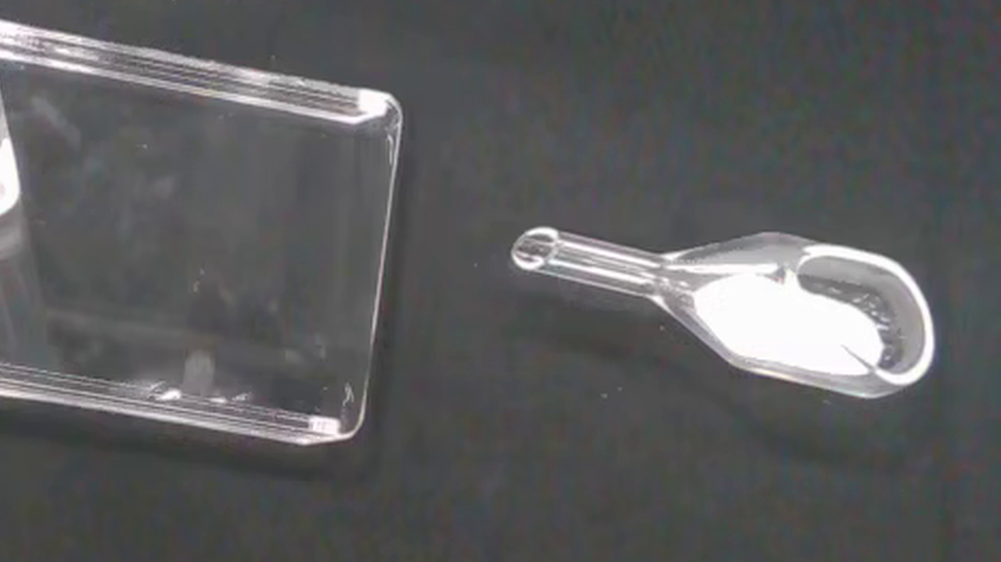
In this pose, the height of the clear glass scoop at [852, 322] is 2.7 cm.
